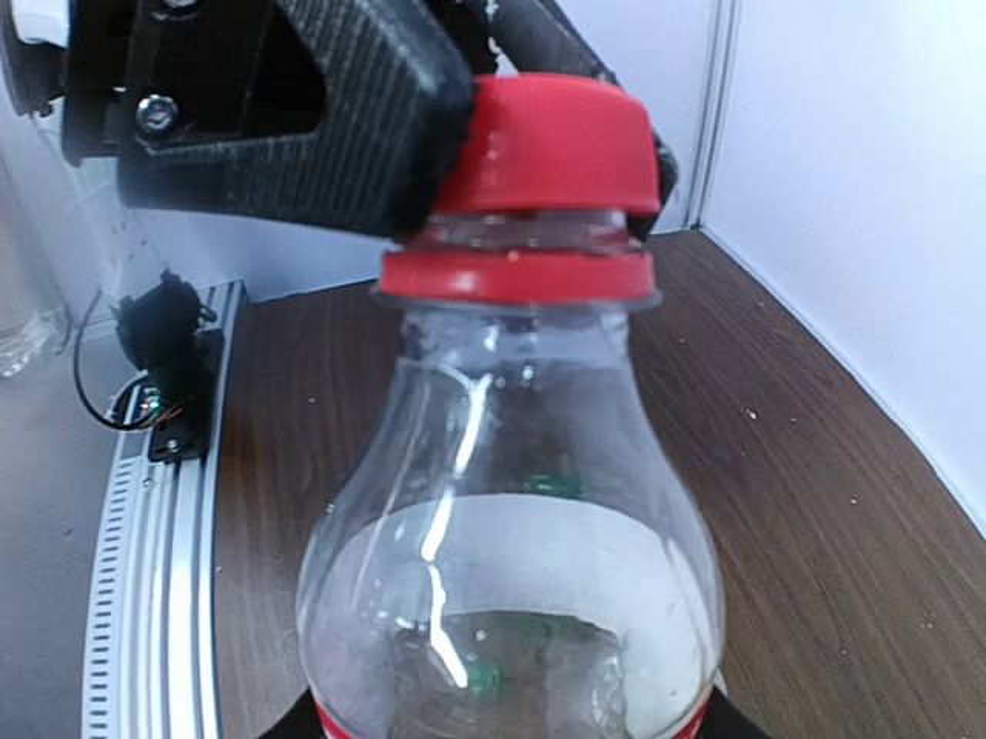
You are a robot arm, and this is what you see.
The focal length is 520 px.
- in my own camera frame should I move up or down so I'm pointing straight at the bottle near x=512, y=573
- Looks like up.
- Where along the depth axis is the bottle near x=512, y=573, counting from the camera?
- Approximately 5.6 cm.
